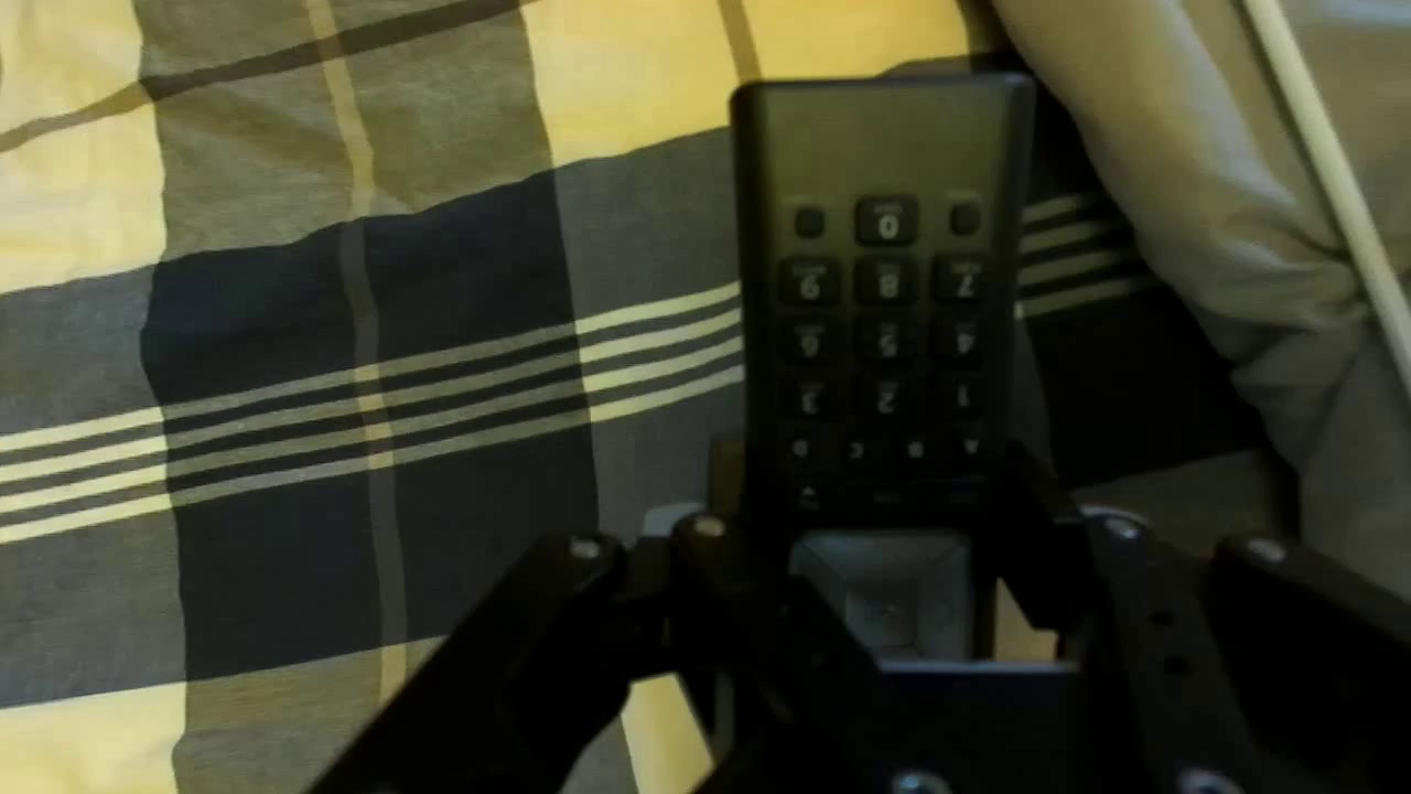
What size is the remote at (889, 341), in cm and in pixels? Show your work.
Real size ≈ 7.6 cm
Endpoints: (881, 79), (895, 525)
Apparent size = √((895 − 881)² + (525 − 79)²) = 446 px
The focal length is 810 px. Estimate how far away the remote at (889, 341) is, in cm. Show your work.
Depth = focal length × real size ÷ apparent size = 810 × 7.6 ÷ 446 = 13.8 cm
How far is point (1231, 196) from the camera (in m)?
0.214
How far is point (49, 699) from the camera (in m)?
0.282
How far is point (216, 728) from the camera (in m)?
0.275
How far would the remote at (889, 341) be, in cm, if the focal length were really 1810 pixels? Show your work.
Depth = focal length × real size ÷ apparent size = 1810 × 7.6 ÷ 446 = 30.8 cm
